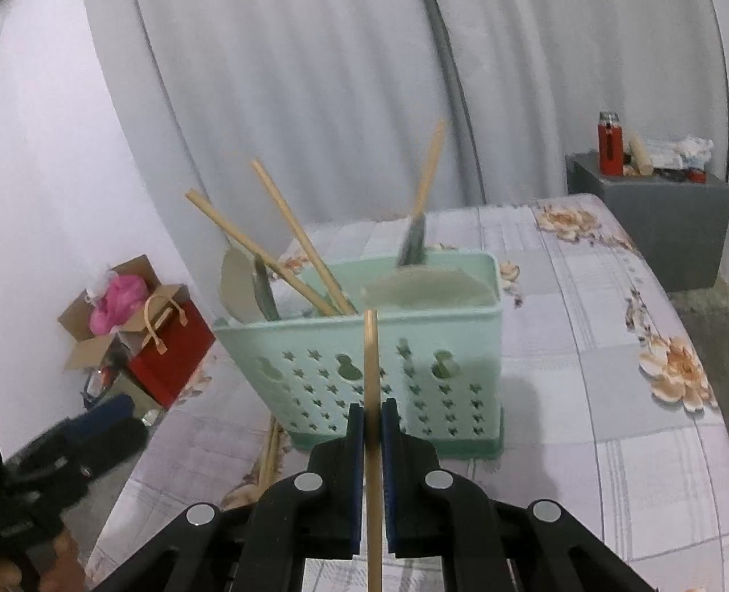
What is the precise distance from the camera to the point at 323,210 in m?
1.263

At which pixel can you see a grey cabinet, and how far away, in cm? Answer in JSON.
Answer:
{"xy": [652, 226], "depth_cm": 77.4}

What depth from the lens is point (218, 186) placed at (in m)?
1.258

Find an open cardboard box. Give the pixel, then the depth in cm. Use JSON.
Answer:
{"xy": [117, 306], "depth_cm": 106.0}

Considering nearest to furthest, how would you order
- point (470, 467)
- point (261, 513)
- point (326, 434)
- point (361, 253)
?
point (261, 513)
point (470, 467)
point (326, 434)
point (361, 253)

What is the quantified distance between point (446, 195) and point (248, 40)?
0.880 meters

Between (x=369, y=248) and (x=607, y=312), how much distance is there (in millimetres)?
387

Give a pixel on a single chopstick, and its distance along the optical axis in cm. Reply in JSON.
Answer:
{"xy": [370, 351], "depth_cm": 13.7}

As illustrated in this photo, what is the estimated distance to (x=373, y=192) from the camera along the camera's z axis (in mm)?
1170

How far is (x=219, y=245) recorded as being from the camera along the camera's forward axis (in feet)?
4.381

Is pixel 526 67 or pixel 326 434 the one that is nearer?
pixel 326 434

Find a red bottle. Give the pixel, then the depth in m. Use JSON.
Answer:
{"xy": [608, 149], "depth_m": 0.770}

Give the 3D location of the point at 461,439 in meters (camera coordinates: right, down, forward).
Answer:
(0.070, 0.103, 0.231)

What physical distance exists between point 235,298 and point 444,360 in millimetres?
152

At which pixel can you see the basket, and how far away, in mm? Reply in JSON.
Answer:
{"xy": [459, 374], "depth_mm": 190}

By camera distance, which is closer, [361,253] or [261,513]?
[261,513]

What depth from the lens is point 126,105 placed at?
2.817 ft

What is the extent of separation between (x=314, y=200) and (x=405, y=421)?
112.5 cm

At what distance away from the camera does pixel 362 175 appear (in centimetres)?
114.6

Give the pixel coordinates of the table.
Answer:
(657, 465)

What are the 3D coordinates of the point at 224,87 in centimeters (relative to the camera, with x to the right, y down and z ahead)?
(-49.5, -75.5, 101.7)

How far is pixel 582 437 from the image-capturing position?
21.6cm

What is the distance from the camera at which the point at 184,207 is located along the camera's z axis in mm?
1162
